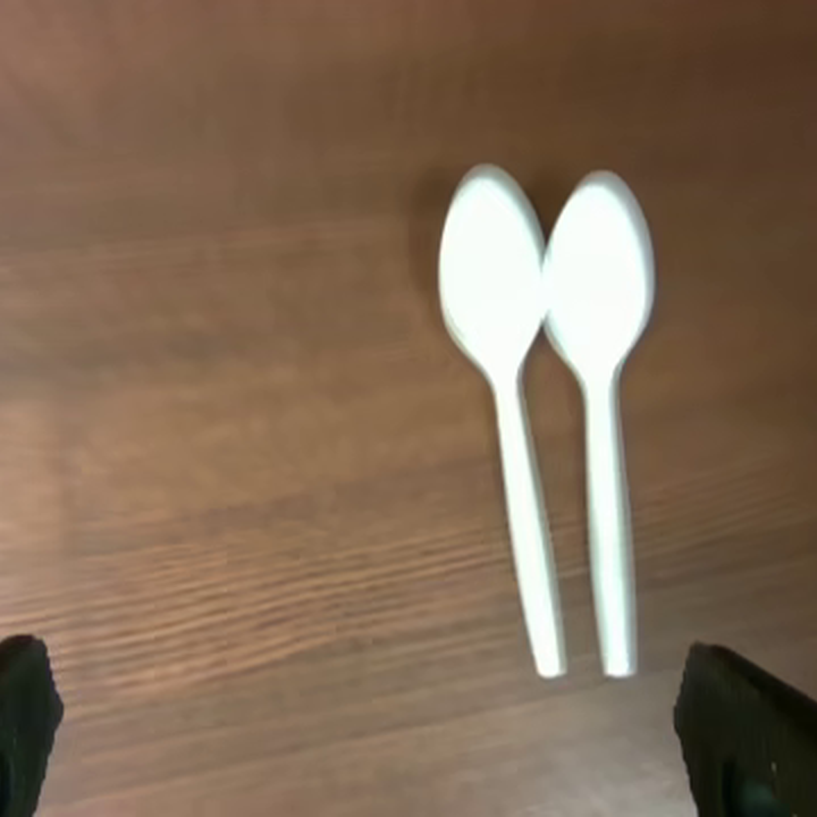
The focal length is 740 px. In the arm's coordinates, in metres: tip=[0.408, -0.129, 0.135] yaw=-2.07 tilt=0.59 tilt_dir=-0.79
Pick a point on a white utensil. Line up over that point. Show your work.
White utensil: at (491, 257)
Going straight down, the gripper lands at: (283, 572)
Offset right in the image ≈ 0.065 m
Offset up in the image ≈ 0.104 m
Image right, in the arm's axes = (cos(yaw), sin(yaw)) = (cos(-2.07), sin(-2.07)) = (-0.479, -0.878)
Image up, in the arm's axes = (-sin(yaw), cos(yaw)) = (0.878, -0.479)
Move = offset right × image right + offset up × image up = 0.065 × (-0.479, -0.878) + 0.104 × (0.878, -0.479) = (0.060, -0.107) m
Target = tip + move = (0.408, -0.129) + (0.060, -0.107) = (0.468, -0.236) m
Distance to move = √(0.060² + (-0.107)²) = 0.123 m
Lined up before moving (within 0.02 m)? 0.123 ≥ 0.02, so no
